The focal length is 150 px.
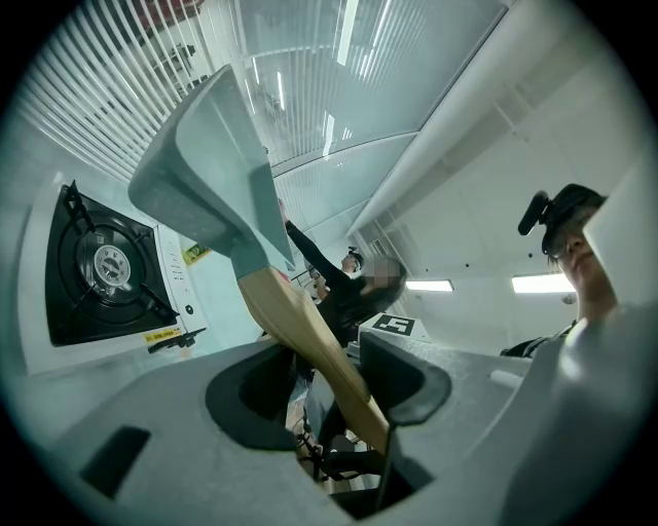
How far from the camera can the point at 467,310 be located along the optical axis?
2.42m

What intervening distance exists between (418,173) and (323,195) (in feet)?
5.17

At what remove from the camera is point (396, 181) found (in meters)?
1.73

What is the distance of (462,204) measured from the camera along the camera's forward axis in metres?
1.69

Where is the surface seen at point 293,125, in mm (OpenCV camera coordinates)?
(-145, -538, 501)

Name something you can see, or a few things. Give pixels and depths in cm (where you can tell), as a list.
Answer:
- handle [309, 340]: 8.5 cm
- pan [207, 176]
- bare burner [98, 268]

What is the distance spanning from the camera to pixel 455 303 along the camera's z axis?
265.1 centimetres

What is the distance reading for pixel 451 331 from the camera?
3087 mm

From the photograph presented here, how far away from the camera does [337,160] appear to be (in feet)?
2.86

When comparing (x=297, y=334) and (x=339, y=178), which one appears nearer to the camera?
(x=297, y=334)

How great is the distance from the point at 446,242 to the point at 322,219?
6.942 ft

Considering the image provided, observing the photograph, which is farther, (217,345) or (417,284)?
(417,284)

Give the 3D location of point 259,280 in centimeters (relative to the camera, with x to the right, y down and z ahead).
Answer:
(-4.3, 1.3, 9.0)

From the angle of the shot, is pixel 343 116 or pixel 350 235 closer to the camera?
pixel 343 116

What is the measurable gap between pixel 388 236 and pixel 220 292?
3.57 m

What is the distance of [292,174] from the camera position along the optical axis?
789 mm

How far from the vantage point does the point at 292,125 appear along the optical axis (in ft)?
1.64

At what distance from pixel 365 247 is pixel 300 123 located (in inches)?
134.53
